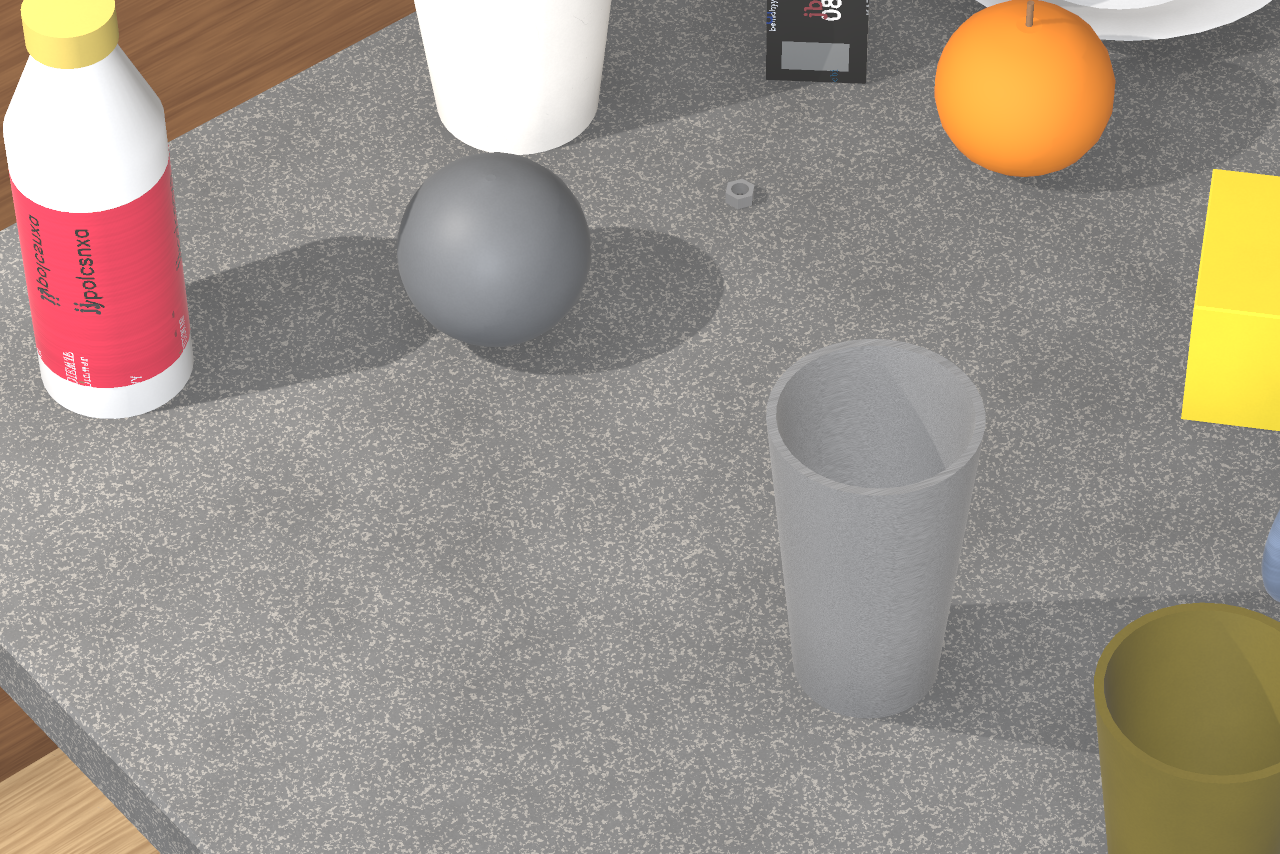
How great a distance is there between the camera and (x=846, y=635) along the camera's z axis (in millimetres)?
1336

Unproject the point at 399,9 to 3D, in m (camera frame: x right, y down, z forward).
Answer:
(-0.116, -0.201, 2.070)

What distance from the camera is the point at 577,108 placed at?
1.550 metres

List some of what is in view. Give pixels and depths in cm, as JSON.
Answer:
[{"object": "nut", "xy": [740, 188], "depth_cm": 153.9}, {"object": "ball", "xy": [494, 249], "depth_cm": 143.9}]

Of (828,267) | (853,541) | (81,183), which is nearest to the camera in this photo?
(853,541)

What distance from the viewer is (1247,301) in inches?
55.98

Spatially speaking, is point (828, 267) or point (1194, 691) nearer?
point (1194, 691)

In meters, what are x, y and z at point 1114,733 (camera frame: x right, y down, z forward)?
(0.138, 0.089, 1.251)

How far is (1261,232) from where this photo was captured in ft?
4.740

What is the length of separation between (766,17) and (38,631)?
0.389m

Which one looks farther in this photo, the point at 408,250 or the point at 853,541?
the point at 408,250

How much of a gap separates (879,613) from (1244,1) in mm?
370

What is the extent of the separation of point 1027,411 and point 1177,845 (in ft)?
0.772

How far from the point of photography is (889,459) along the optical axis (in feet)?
4.438

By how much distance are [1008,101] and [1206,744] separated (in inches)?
11.23

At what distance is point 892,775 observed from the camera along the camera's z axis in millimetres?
1352

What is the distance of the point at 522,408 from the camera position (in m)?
1.466

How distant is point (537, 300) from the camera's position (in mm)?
1449
